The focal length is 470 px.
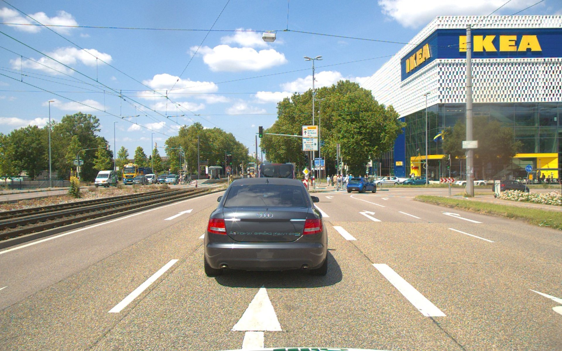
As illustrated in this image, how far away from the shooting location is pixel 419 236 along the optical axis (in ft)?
38.3

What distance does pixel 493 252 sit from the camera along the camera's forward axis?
9396 mm

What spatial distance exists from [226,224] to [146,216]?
11.8 meters

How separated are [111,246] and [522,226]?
11941mm

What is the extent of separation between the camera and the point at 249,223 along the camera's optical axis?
6.24 meters

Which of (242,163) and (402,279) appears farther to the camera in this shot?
(242,163)

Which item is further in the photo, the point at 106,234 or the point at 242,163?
the point at 242,163

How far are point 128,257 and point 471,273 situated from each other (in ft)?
19.4

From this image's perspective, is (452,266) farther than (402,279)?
Yes

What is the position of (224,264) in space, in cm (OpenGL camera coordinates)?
(-81, -116, -625)

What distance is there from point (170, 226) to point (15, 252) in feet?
16.7

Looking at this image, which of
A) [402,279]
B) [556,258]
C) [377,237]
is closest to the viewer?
[402,279]

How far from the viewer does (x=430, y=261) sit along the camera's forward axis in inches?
327

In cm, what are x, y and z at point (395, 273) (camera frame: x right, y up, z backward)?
(170, -150, -732)

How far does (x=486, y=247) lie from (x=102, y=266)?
303 inches

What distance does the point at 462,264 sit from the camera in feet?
26.5

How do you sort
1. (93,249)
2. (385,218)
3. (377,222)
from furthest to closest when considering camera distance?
(385,218)
(377,222)
(93,249)

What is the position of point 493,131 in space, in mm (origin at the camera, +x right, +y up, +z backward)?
(34423, 6540, -78214)

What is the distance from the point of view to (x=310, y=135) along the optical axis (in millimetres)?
47545

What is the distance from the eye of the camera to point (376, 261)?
27.2 feet

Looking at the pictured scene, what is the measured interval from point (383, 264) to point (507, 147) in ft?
256

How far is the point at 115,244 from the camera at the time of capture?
1020cm

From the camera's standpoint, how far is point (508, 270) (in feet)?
25.1
